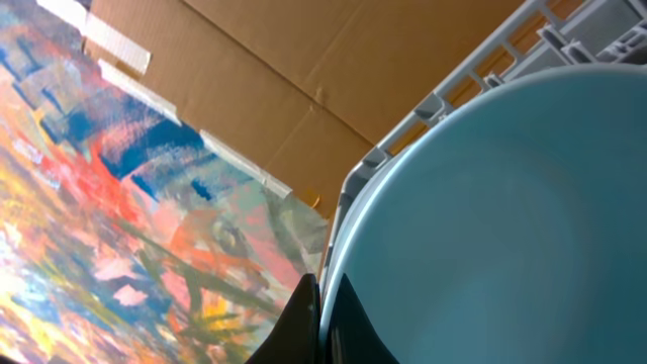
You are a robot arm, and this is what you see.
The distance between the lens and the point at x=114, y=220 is 0.920 m.
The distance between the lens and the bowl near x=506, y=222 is 0.112 m.
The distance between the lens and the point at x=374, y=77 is 0.555 m.
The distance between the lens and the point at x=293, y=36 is 0.544 m.
